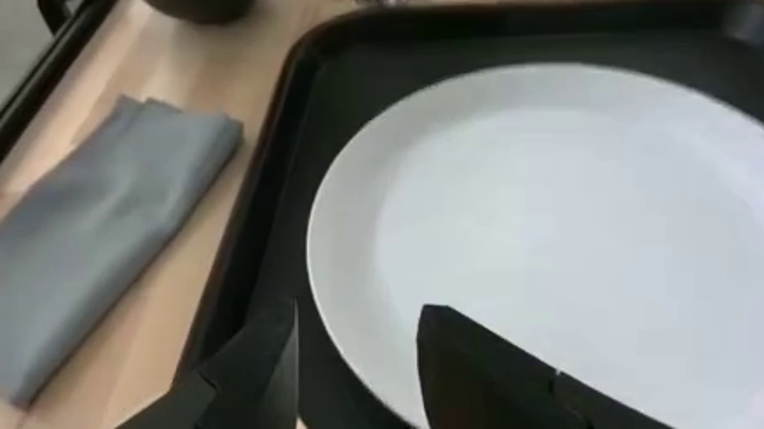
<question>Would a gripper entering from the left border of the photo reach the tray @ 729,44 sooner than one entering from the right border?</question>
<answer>no</answer>
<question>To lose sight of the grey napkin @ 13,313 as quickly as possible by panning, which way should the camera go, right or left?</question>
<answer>right</answer>
